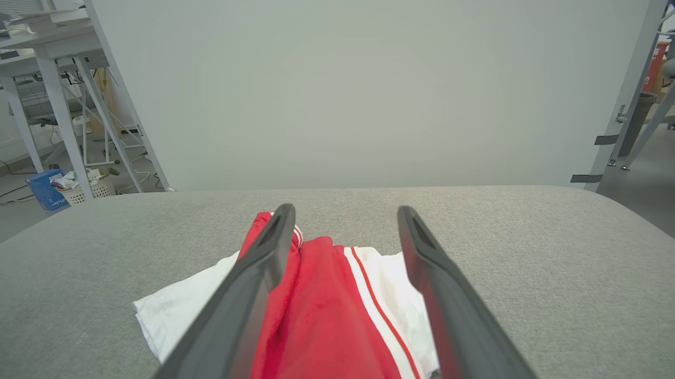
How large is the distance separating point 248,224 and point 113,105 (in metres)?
3.037

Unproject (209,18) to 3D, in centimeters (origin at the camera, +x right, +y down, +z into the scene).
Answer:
(-28.7, -38.2, 57.1)

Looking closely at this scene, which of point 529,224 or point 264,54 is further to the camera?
point 264,54

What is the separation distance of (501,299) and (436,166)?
0.438m

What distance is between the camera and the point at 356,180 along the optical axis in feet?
2.284

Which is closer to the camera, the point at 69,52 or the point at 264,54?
the point at 264,54

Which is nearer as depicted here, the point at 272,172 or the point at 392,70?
the point at 392,70

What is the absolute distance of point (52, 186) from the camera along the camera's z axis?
127.7 cm

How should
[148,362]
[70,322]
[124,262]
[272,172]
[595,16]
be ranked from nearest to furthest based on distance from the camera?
[148,362], [70,322], [124,262], [595,16], [272,172]

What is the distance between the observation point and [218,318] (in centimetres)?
6.1

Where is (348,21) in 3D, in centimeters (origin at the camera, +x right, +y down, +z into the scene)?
(2.4, -33.9, 52.2)

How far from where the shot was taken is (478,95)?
0.541m

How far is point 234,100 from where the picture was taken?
65.7 cm

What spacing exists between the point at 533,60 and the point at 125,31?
3.060 feet

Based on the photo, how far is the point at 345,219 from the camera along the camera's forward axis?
375 mm

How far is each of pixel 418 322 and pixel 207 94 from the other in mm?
705

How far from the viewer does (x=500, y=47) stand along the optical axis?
493mm

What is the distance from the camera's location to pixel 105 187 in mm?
1347

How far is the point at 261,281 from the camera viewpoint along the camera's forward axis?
7.6 cm

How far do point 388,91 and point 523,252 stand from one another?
417 millimetres

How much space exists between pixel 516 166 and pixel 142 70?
97.2cm

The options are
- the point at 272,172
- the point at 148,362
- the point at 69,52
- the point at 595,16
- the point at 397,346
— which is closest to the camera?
the point at 397,346

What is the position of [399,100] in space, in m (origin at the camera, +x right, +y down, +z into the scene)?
(0.140, -0.196, 0.578)
